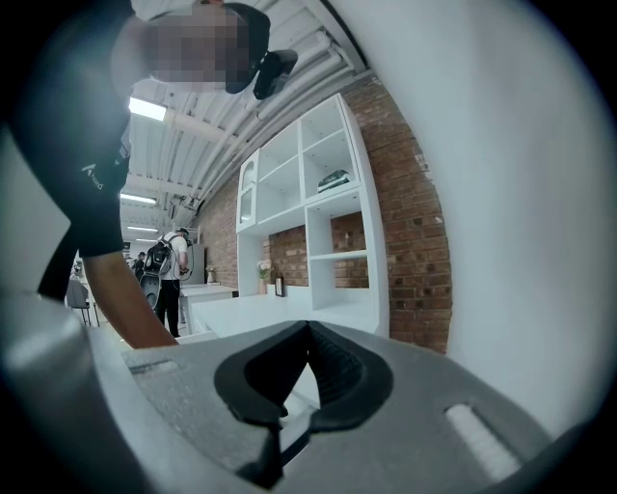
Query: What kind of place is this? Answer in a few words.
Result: A large indoor room with furniture
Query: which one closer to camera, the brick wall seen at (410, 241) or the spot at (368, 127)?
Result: the brick wall seen at (410, 241)
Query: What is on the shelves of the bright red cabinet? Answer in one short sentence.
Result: The cabinet is white, not red, and a few items like books sit on one of its shelves.
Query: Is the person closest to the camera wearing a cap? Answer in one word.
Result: Yes
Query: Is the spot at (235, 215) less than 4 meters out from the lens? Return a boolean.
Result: true
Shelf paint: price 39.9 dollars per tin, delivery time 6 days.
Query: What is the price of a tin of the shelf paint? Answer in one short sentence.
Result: The shelf paint costs 39.9 dollars per tin.
